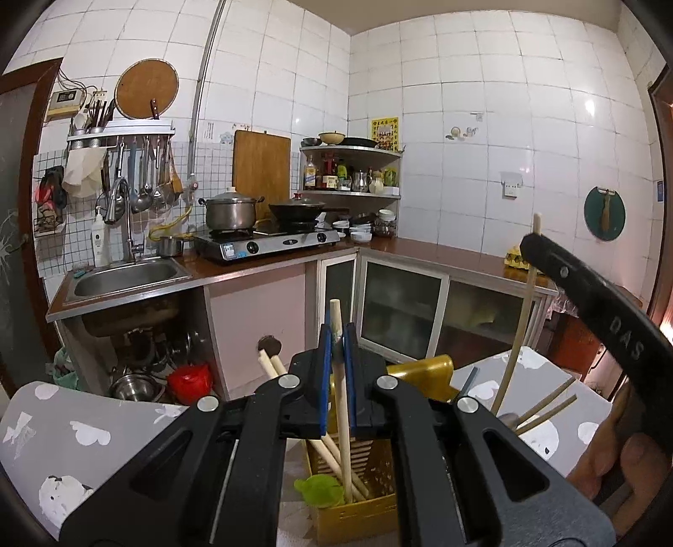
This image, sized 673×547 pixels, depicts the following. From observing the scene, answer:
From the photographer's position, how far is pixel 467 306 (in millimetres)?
1165

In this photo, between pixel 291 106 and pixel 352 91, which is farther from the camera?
pixel 352 91

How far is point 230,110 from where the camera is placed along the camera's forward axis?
1250 millimetres

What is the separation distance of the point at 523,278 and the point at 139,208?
5.982 ft

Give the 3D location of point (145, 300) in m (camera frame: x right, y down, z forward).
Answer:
(-0.672, 0.115, 0.729)

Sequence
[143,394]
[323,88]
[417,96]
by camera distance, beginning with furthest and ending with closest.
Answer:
[323,88] → [417,96] → [143,394]

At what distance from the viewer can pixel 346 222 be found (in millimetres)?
1963

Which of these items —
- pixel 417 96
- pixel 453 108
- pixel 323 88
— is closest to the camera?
pixel 453 108

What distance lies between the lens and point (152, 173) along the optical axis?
989mm

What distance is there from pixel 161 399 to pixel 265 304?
0.667 metres

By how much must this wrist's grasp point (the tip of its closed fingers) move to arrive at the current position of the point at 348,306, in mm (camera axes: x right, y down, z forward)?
(70, 200, 1426)

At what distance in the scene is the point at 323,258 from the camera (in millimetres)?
1298

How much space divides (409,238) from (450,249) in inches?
14.78

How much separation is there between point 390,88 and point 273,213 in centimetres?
142.6

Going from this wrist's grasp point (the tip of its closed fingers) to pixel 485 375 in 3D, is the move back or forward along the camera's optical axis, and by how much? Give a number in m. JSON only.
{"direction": "forward", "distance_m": 0.250}

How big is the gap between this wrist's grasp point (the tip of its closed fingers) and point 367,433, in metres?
0.068

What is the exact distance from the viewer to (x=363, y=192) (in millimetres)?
1767

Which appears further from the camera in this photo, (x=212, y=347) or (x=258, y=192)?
(x=258, y=192)

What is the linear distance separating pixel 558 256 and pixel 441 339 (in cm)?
131.0

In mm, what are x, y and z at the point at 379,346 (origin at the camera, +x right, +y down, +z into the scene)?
(266, 487, 1539)

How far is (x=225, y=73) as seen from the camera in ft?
3.711

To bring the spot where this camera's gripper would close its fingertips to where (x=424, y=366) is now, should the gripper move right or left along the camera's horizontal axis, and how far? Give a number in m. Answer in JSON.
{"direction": "right", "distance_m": 0.070}

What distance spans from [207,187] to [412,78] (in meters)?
1.692

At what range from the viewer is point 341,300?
1496mm

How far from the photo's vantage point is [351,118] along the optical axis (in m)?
2.000

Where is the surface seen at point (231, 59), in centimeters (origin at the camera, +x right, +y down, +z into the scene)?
(-64.5, -128.3, 112.0)

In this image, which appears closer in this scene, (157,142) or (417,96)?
(157,142)
